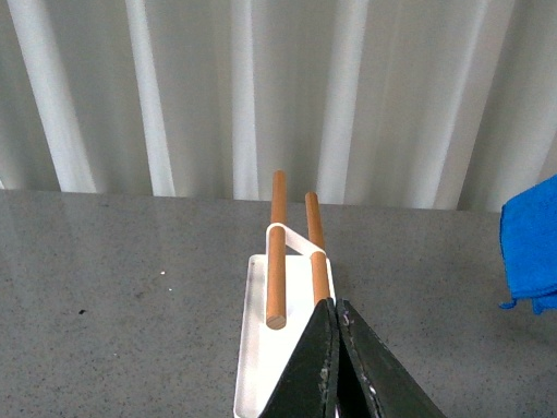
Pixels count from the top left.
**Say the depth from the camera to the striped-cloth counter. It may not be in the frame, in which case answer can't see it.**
can't see it

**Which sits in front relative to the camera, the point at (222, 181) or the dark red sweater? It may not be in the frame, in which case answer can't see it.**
can't see it

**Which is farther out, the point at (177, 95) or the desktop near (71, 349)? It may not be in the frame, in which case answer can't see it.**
the point at (177, 95)

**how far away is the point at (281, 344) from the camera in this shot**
17.9 inches

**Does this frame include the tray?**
yes

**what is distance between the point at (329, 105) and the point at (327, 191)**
5.9 inches

